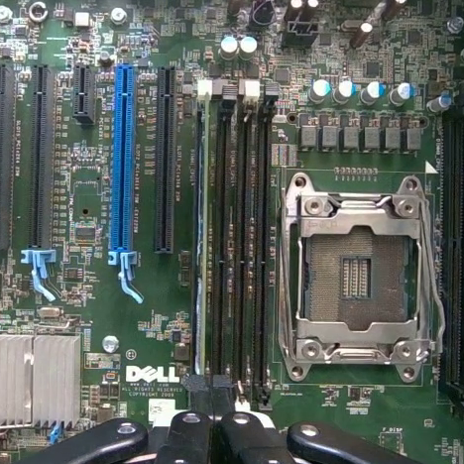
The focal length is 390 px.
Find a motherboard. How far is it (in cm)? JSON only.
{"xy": [155, 195], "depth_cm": 19.3}
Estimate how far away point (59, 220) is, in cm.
19.6
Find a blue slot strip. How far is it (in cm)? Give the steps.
Location: (122, 257)
Opposite edges: (117, 65), (125, 292)
Size in the image = sqrt((125 - 117)^2 + (292 - 65)^2) = 227 px
Physical size: about 10.9 cm
Distance from the camera = focal length * physical size / size in the image = 390 * 10.9 / 227 = 18.7 cm
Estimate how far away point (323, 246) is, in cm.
19.2
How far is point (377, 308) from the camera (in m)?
0.192
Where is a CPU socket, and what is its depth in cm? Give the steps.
Location: (358, 277)
Opposite edges: (358, 194), (358, 363)
Size in the image = 363 - 194 = 169 px
Physical size: about 8.3 cm
Distance from the camera = focal length * physical size / size in the image = 390 * 8.3 / 169 = 19.2 cm
